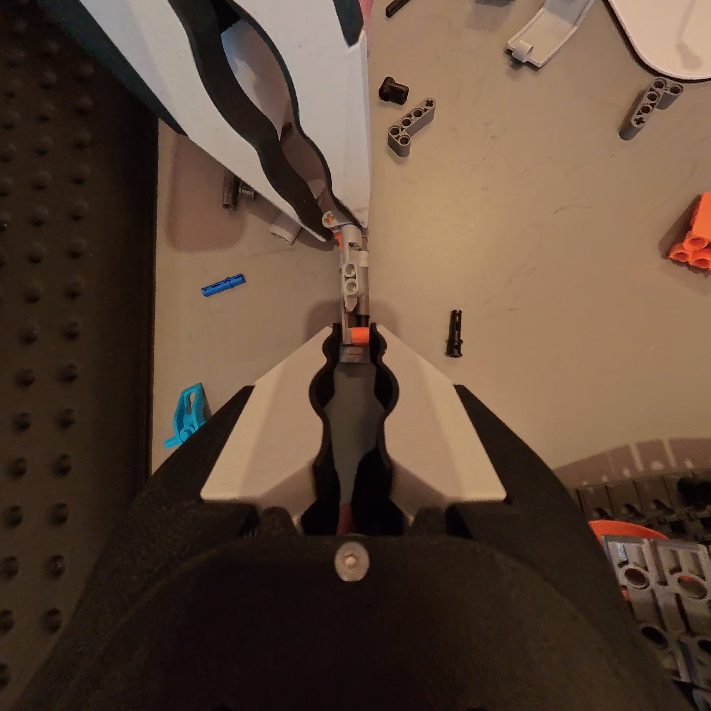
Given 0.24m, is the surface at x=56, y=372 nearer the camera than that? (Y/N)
Y

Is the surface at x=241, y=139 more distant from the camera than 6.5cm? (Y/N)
Y

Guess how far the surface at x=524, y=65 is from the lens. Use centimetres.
17.0cm

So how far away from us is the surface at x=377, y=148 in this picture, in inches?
6.8in

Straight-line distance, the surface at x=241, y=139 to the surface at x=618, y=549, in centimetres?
18.3cm

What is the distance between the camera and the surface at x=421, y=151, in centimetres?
16.9cm

